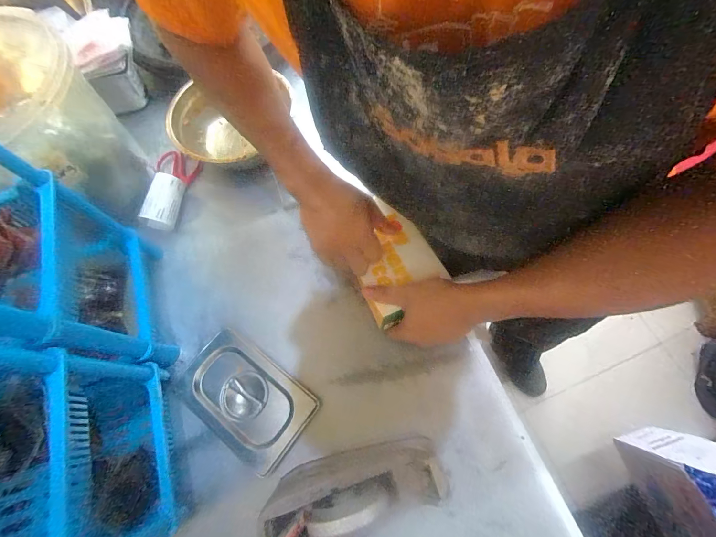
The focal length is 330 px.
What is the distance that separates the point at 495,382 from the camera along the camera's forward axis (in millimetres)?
446

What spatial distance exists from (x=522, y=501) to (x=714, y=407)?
126.2cm

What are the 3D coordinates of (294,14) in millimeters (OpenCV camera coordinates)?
(-35, -142, 184)

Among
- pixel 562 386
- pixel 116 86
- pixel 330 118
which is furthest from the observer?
pixel 562 386

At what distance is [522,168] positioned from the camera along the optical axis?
0.195 metres

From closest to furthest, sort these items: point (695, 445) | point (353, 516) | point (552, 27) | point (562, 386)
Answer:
point (552, 27) → point (353, 516) → point (695, 445) → point (562, 386)

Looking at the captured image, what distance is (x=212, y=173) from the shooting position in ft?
1.965

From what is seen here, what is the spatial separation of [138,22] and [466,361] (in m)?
0.881

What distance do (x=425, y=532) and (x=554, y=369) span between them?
106.1 cm

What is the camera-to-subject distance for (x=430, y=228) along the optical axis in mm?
363

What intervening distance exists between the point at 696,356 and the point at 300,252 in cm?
156.7

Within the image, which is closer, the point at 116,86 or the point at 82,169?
the point at 82,169

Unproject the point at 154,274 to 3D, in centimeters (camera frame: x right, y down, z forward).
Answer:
(-32.0, 1.0, 52.0)

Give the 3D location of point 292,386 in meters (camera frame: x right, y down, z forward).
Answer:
(-0.091, 0.162, 0.455)

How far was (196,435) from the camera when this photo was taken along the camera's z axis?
1.420 ft

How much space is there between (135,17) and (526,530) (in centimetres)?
106.8

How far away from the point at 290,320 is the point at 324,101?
335mm

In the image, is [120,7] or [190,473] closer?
[190,473]

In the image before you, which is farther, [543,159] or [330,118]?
[330,118]

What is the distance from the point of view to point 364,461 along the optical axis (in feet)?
1.220

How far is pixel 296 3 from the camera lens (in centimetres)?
17.9

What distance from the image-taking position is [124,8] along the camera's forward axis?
656mm

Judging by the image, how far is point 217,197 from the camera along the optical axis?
0.588m
